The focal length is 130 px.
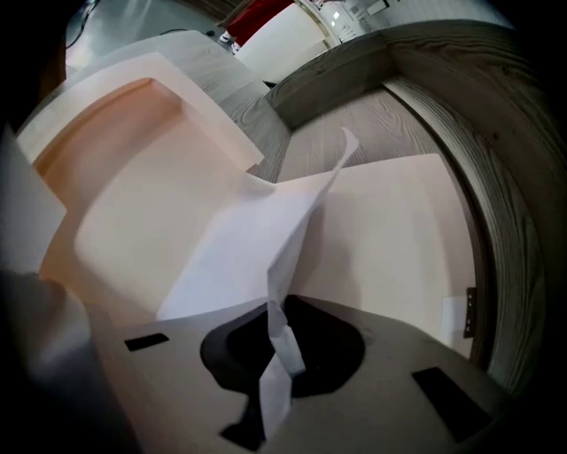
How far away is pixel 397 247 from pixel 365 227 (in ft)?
0.13

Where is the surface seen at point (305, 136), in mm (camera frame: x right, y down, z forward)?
(46, -213, 274)

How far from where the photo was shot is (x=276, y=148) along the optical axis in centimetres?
27.4

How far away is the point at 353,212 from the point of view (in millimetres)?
136

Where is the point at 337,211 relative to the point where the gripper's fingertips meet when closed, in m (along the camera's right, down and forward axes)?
(0.065, -0.072, 0.037)

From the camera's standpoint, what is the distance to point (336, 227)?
0.456 feet

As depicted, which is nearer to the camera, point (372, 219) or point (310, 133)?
point (372, 219)

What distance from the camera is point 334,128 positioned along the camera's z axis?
226mm

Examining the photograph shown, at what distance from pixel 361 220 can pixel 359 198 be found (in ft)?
0.09

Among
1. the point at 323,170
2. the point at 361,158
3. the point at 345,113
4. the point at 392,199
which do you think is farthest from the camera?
the point at 345,113

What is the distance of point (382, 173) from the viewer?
0.14 metres

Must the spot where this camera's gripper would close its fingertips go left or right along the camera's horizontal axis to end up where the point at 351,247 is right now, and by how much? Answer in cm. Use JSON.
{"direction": "right", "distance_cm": 7.4}

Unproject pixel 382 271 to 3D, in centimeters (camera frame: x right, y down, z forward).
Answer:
(9.3, 4.1, 10.9)

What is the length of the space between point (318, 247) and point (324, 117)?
0.32 metres

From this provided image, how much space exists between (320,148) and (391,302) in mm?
252

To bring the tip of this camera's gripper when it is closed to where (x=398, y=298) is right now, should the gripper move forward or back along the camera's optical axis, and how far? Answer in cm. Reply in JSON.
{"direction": "back", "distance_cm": 2.9}

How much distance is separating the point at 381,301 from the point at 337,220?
0.294 ft

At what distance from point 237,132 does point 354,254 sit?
19.3 cm

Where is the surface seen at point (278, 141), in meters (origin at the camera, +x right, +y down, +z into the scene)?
(-0.016, -0.205, 0.281)

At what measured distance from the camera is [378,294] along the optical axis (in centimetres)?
10.4

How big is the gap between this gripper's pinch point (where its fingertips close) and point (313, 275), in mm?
44

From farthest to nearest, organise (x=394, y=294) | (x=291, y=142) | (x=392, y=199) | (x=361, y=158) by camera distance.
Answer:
(x=291, y=142) → (x=361, y=158) → (x=392, y=199) → (x=394, y=294)

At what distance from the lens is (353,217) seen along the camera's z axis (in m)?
0.14

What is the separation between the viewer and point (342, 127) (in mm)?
213

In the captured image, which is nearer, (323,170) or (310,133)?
(323,170)

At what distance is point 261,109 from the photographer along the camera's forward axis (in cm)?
25.0

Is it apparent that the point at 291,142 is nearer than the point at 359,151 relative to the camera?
No
